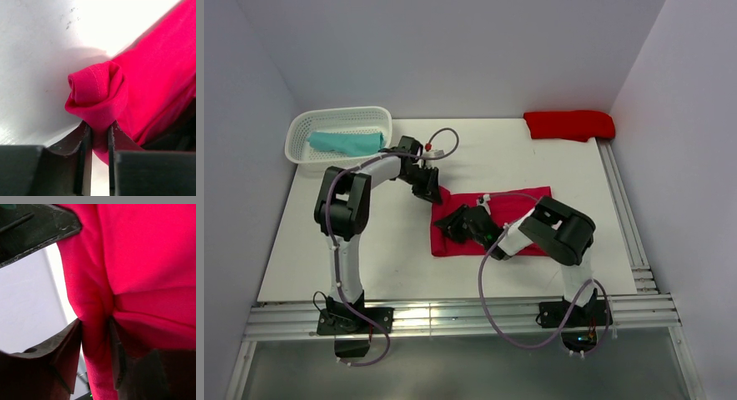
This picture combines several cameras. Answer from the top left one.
Tell me whether the surface at <191, 41> is closer to the camera than the small roll at <96, 88>. Write 1 for yes and 0 for no.

0

Which sits closer to the camera, the cloth at <99, 138> or the surface at <194, 45>, in this frame?

From the camera's viewpoint, the closer of the cloth at <99, 138> and the surface at <194, 45> is the cloth at <99, 138>.

Tell me the distance between the camera and the surface at <184, 52>.

The picture puts the surface at <184, 52> at a depth of 179 mm.

Determine whether the surface at <159, 69> is located at a distance greater than 72 mm from the camera. Write 1 for yes and 0 for no.

1

How much distance separates the camera from the surface at <69, 83>?

Looking through the camera, the surface at <69, 83> is about 123 mm away.

